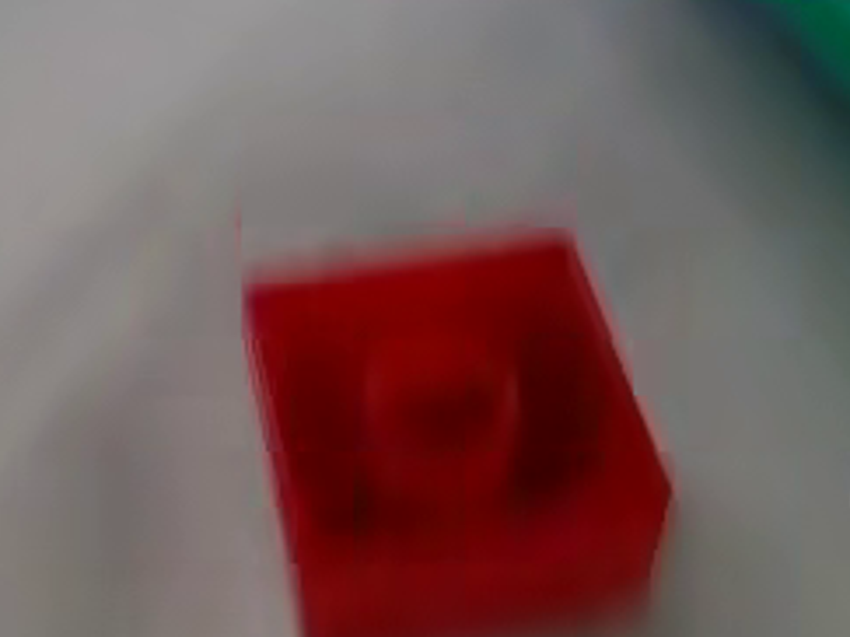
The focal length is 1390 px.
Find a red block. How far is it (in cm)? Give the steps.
Position in the image: (473, 484)
Edge pixels: (273, 478), (637, 408)
Size in the image = sqrt((637 - 273)^2 + (478 - 408)^2) = 371 px
Physical size: about 3.0 cm
Distance = focal length * physical size / size in the image = 1390 * 3.0 / 371 = 11.2 cm
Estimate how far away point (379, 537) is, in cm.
11.3
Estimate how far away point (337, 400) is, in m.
0.120
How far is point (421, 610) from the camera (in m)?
0.117
